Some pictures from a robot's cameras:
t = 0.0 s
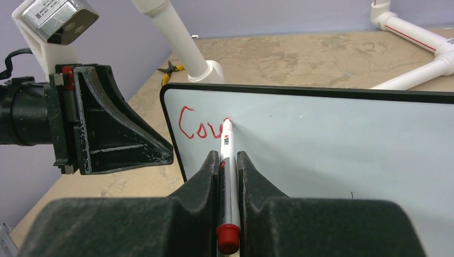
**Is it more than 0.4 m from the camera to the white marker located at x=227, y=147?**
Nope.

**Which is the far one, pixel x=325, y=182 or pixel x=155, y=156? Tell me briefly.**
Pixel x=155, y=156 is further.

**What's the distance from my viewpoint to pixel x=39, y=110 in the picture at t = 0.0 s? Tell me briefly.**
The camera is 0.199 m from pixel x=39, y=110 in the picture at t = 0.0 s.

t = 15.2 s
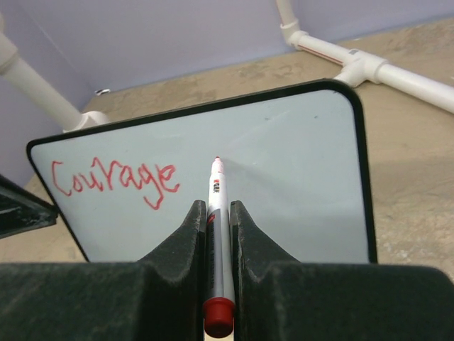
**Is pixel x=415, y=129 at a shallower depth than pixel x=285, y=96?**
Nope.

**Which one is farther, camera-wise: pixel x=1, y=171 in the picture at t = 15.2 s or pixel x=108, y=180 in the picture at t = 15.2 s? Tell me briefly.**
Farther: pixel x=1, y=171 in the picture at t = 15.2 s

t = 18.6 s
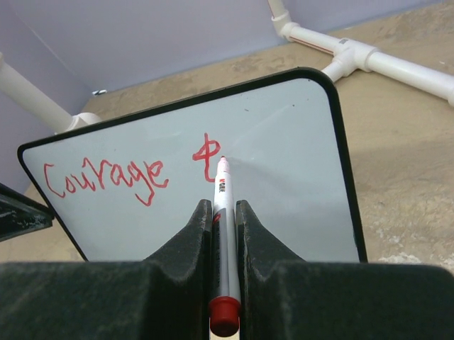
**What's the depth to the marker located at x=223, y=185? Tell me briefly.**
Maybe 0.163 m.

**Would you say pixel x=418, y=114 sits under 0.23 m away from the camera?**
Nope.

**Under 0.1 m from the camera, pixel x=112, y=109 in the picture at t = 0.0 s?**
Nope.

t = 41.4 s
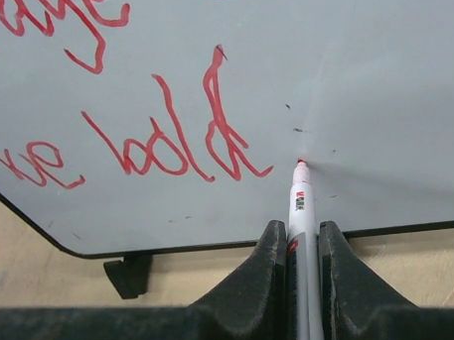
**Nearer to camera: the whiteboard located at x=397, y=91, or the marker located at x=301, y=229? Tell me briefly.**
The marker is nearer the lens.

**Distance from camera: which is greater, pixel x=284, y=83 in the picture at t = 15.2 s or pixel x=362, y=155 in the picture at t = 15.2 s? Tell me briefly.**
That's pixel x=284, y=83 in the picture at t = 15.2 s.

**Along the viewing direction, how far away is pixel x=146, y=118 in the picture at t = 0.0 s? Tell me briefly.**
I'd estimate 0.589 m.

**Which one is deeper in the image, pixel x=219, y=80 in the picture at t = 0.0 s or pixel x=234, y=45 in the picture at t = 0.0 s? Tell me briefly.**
That's pixel x=234, y=45 in the picture at t = 0.0 s.

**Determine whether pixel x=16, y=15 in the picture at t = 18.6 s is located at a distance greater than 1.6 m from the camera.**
Nope.

